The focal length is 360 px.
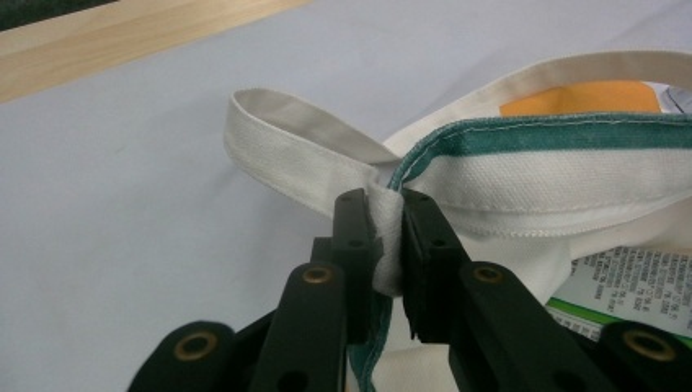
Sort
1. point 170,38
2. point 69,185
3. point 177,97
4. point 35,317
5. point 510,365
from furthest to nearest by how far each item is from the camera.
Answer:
1. point 170,38
2. point 177,97
3. point 69,185
4. point 35,317
5. point 510,365

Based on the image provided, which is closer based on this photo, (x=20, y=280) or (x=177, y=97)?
(x=20, y=280)

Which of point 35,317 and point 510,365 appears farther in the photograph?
point 35,317

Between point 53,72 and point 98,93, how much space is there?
0.148 ft

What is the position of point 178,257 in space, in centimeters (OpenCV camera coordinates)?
(-9.2, 3.3, 19.3)

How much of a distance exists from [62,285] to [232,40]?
0.178m

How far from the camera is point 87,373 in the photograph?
0.171 m

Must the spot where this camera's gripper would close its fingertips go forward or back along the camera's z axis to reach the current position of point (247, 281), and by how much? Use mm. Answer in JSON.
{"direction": "forward", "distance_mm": 81}

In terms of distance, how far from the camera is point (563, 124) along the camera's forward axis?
0.100 m

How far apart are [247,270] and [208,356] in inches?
5.78

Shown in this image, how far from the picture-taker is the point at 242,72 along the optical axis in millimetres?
235

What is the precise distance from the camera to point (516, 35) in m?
0.282

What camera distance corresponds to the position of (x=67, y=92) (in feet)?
0.703

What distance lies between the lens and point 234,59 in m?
0.237

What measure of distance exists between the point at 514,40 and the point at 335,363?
305 mm

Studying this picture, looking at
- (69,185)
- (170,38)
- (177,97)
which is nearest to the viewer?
(69,185)

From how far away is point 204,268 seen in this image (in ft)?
0.635

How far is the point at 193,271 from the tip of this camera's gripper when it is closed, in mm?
126

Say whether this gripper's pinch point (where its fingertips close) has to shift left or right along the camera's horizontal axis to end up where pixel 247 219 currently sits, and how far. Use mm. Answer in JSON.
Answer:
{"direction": "left", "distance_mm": 67}

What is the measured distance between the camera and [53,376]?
0.169 metres

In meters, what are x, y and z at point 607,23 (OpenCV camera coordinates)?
(0.226, -0.149, 0.303)

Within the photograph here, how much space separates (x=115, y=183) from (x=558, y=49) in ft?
1.096

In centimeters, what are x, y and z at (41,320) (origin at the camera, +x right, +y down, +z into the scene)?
(-15.2, 6.2, 17.5)

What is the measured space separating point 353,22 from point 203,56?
4.33 inches

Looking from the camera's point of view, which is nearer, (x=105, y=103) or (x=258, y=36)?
(x=105, y=103)

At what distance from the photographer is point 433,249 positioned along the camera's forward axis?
75 millimetres

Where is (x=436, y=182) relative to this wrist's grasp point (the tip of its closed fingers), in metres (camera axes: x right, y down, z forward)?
(0.022, -0.012, 0.009)
